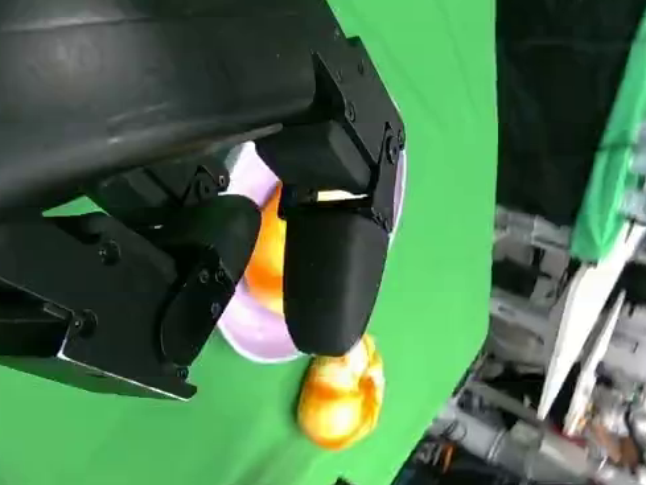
> So how far away from us is the plated bread @ 268,251 in this picture, in centimeters? Number only.
32.2
> Estimate how far from the lens the plate @ 255,336 is. (in centimeters) Number only.
35.2
> camera to the surface at 78,420 distance pls
(in centimeters) Number only.
27.2
